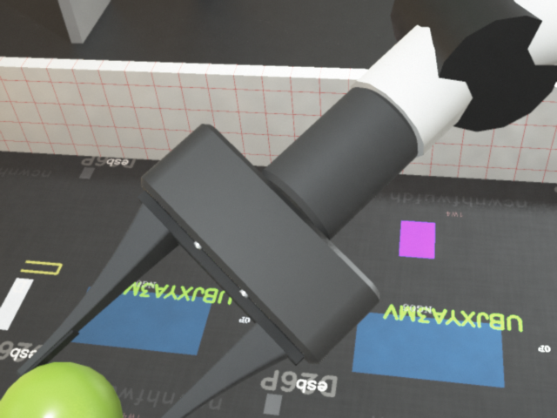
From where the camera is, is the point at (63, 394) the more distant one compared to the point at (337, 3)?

Nope

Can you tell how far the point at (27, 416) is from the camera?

12.7 inches

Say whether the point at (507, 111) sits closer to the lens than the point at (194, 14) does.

Yep

